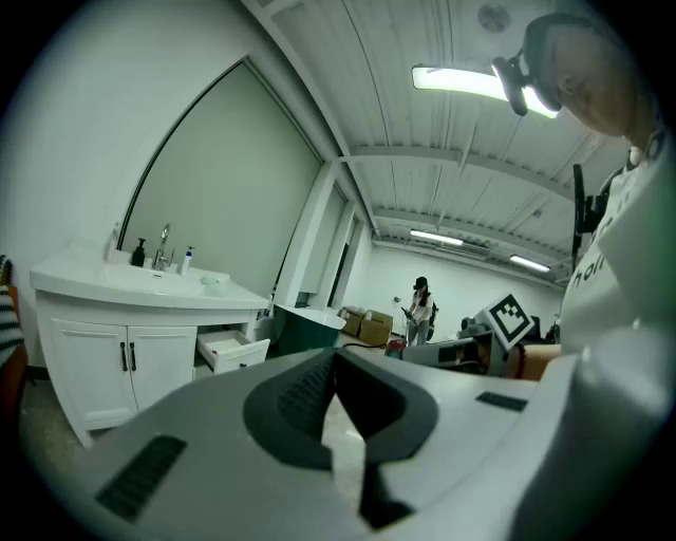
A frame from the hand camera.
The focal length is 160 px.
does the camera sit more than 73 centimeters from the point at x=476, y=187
Yes

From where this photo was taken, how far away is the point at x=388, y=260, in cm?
Roughly 450.8 centimeters

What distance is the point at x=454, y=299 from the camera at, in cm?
Roughly 375.1 centimeters

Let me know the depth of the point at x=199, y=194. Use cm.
Roughly 86.1 centimeters

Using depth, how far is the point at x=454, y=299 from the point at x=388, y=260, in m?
Roughly 2.178 meters

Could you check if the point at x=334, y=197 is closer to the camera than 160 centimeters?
No

